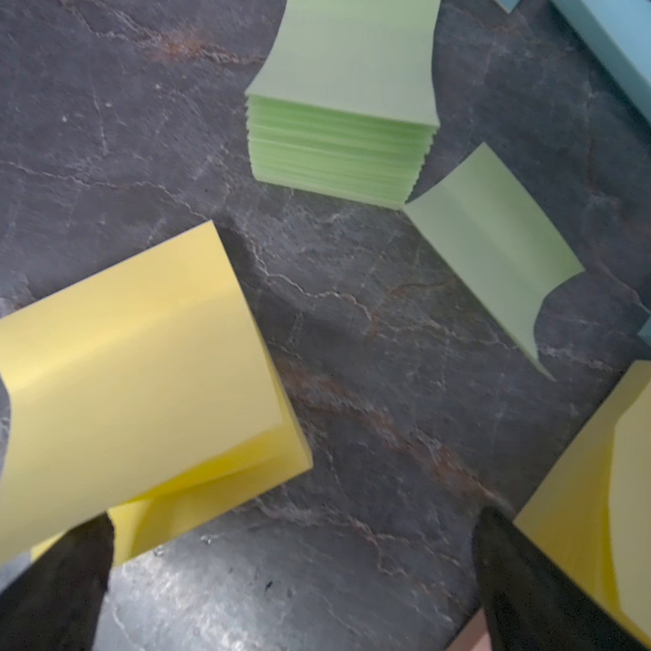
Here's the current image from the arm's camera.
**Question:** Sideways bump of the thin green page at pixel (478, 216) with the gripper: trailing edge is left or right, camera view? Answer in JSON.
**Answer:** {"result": "left"}

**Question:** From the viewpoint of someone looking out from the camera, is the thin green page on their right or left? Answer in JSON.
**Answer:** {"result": "right"}

